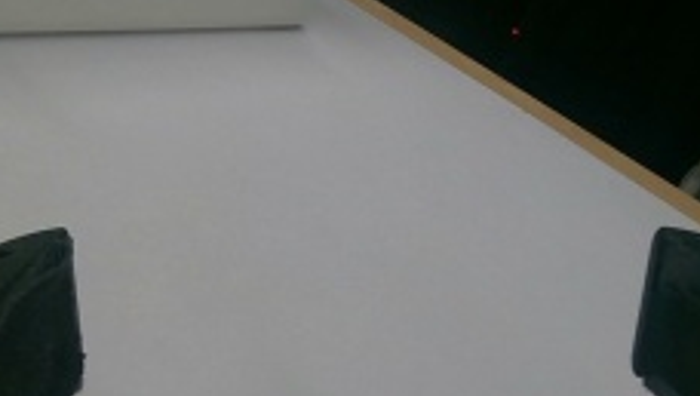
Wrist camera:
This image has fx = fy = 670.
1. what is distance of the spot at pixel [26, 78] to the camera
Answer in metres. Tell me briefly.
0.306 meters from the camera.
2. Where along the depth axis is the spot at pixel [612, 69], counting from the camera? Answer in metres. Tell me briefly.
1.786 meters from the camera.
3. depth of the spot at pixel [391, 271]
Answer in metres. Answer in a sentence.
I'd estimate 0.284 meters.
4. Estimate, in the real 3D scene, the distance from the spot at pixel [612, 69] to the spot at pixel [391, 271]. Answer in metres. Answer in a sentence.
That's roughly 1.679 meters.
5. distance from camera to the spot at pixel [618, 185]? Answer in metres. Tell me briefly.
Around 0.445 meters.
